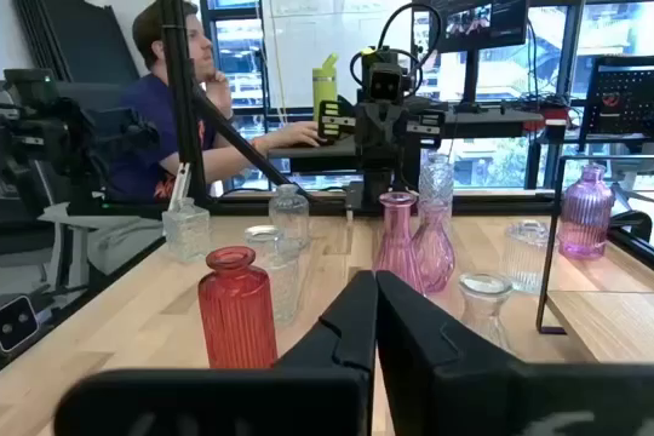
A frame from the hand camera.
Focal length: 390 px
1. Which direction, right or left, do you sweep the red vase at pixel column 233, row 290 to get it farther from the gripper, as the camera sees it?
left
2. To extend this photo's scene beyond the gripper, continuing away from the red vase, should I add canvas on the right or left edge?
right
